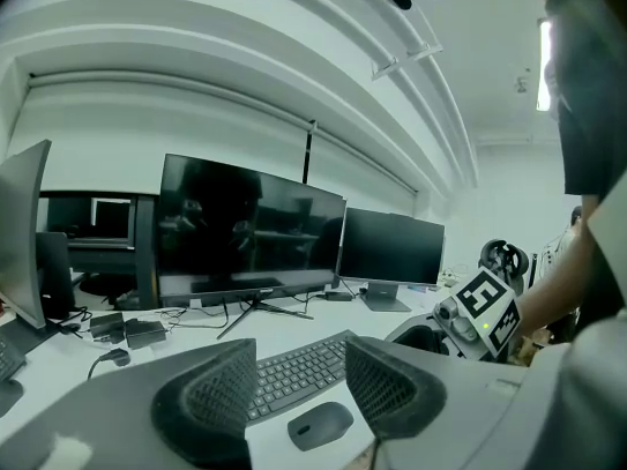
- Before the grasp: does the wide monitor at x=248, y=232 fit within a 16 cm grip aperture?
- No.
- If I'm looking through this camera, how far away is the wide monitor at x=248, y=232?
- Around 48.3 cm.
